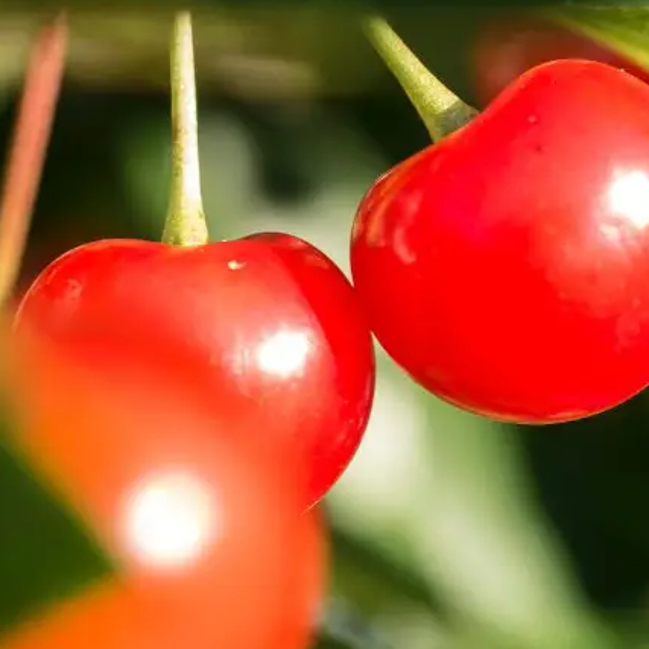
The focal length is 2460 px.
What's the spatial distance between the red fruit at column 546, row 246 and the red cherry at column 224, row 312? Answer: 1.7 centimetres
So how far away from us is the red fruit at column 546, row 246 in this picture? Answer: 12.5 centimetres
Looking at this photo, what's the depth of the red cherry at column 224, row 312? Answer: 12.4 centimetres
